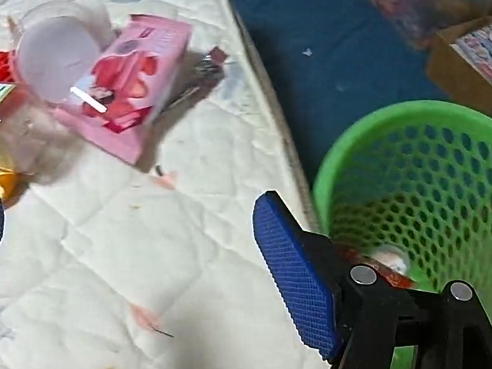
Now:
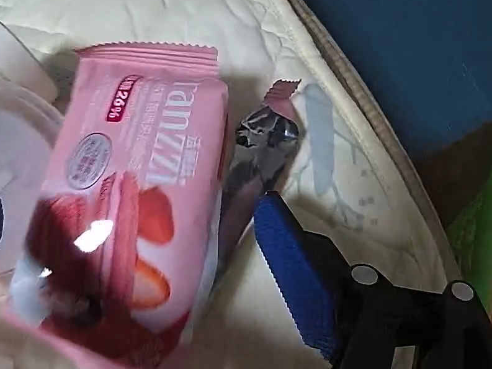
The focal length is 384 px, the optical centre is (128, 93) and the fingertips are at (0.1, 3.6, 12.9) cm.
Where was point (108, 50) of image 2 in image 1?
[144, 18]
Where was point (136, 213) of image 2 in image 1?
[142, 63]
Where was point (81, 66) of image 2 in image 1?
[128, 23]
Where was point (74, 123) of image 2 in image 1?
[122, 37]
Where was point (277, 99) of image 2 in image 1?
[215, 58]
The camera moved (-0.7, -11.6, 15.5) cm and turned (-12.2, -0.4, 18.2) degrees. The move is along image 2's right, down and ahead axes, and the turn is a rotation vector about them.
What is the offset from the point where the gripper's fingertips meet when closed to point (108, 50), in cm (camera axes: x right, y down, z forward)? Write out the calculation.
In image 1: (144, 18)
Lens distortion: small
Corrected for the turn = (144, 18) rotated by (12.2, 0.4, -18.2) degrees = (108, -72)
Disparity in y = -72 - 50 = -122 px
Pixels from centre = -72 - 93 = -165 px
Depth = (focal length × move down - pixels from centre × move ahead) / disparity = (384 × (-11.6) - (-165) × 15.5) / (-122) = (-4454.4 - (-2557.5)) / (-122) = -1896.9 / (-122) = 15.5 cm
Right of the camera = (x - centre x) × depth / focal length = (108 - 128) × 15.5 / 384 = -0.8 cm
Down from the camera = (y - centre y) × depth / focal length = (50 - 93) × 15.5 / 384 = -1.7 cm
From the fingertips = (right, down, depth) - fingertips = (-0.8, -1.7, 15.5) - (0.1, 3.6, 12.9) = (-0.9, -5.3, 2.6) cm
If I closed now, would that point be between the fingertips? no
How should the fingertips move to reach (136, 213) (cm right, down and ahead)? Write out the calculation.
In image 1: (142, 63)
Lens distortion: small
Corrected for the turn = (142, 63) rotated by (12.2, 0.4, -18.2) degrees = (122, -24)
Disparity in y = -24 - 213 = -237 px
Pixels from centre = -24 - 93 = -117 px
Depth = (focal length × move down - pixels from centre × move ahead) / disparity = (384 × (-11.6) - (-117) × 15.5) / (-237) = (-4454.4 - (-1813.5)) / (-237) = -2640.9 / (-237) = 11.1 cm
Right of the camera = (x - centre x) × depth / focal length = (136 - 128) × 11.1 / 384 = 0.2 cm
Down from the camera = (y - centre y) × depth / focal length = (213 - 93) × 11.1 / 384 = 3.5 cm
From the fingertips = (right, down, depth) - fingertips = (0.2, 3.5, 11.1) - (0.1, 3.6, 12.9) = (0.1, -0.1, -1.8) cm
If I closed now, would that point be between the fingertips? yes
